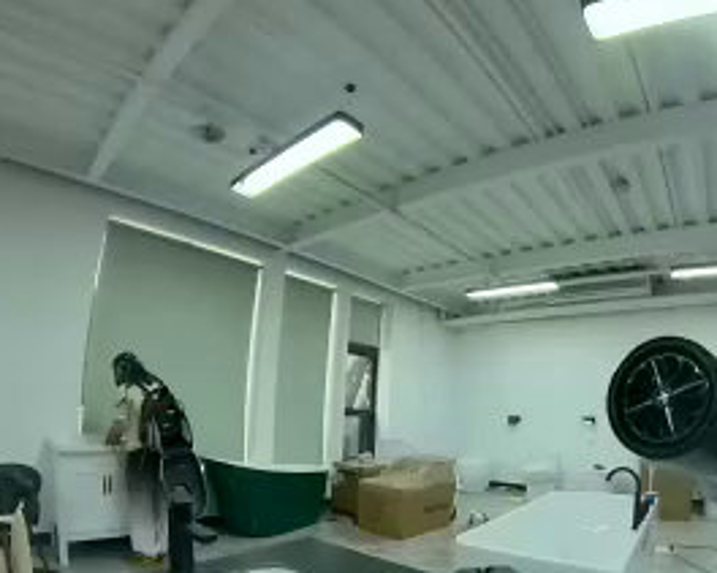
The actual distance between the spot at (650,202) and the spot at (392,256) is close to 2.82 meters.
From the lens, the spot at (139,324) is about 3.51 meters away.
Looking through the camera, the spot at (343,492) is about 3.83 meters away.
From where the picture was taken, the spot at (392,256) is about 4.85 meters away.
